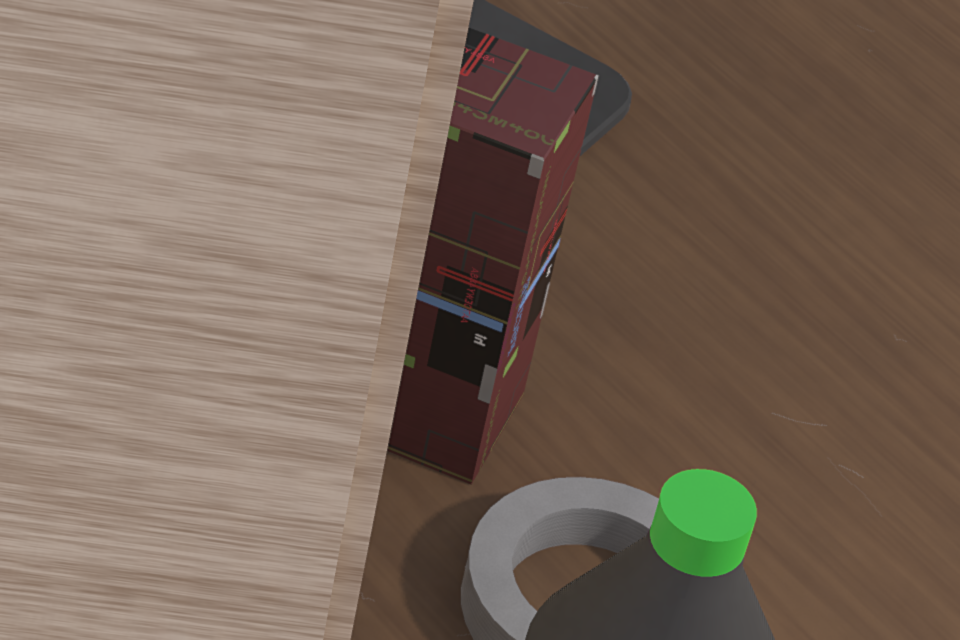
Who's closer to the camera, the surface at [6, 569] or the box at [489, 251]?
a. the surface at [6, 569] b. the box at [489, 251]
a
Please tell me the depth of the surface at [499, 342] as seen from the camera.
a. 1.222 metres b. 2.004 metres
a
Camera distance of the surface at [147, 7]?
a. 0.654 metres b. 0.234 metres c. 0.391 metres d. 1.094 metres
a
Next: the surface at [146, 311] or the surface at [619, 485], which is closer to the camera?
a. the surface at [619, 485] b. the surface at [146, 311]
b
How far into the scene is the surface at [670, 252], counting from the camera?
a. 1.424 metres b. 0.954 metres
a
